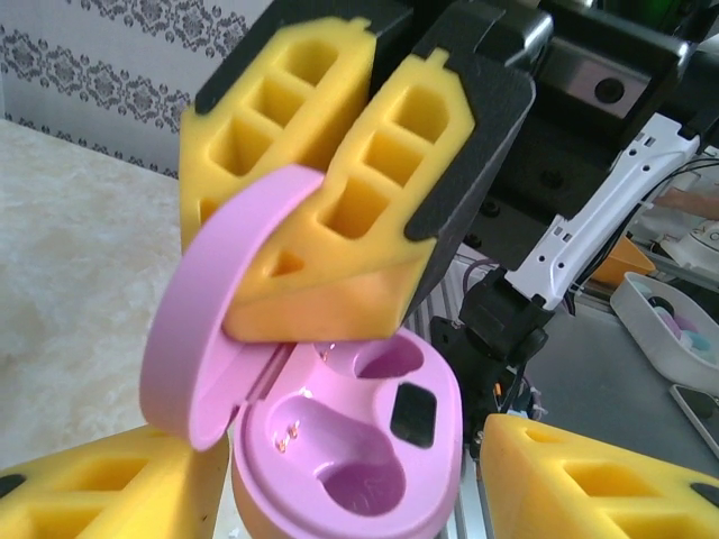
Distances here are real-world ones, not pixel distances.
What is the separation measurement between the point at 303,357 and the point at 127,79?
74.1cm

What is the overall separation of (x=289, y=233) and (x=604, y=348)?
2.571ft

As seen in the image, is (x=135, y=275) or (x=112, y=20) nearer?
(x=135, y=275)

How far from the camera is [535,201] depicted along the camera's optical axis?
0.123m

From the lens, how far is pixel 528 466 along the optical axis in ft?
0.237

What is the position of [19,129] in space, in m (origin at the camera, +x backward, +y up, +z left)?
(-0.629, 0.207, 0.479)

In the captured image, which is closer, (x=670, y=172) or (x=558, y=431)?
(x=558, y=431)

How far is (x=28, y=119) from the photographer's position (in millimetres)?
711

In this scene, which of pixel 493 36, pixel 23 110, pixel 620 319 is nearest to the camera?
pixel 493 36

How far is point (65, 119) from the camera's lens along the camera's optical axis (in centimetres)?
70.8

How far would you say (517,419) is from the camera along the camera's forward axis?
86mm

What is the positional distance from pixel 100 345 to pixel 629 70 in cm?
43.6

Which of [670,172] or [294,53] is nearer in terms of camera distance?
[294,53]

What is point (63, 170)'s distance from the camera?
23.23 inches

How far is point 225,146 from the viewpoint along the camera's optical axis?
87 millimetres

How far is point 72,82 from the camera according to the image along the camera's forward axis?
2.220 ft

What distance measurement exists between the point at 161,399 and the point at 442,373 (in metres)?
0.052

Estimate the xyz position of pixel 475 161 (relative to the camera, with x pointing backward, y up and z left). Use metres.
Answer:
(-0.077, 0.020, -0.022)

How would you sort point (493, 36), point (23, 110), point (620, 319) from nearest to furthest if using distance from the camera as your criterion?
point (493, 36)
point (23, 110)
point (620, 319)

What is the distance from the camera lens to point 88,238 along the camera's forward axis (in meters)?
0.505

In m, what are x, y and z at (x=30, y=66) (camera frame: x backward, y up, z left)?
(-0.667, 0.315, 0.490)

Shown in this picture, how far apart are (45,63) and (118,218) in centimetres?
32.3

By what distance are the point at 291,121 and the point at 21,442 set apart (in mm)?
357
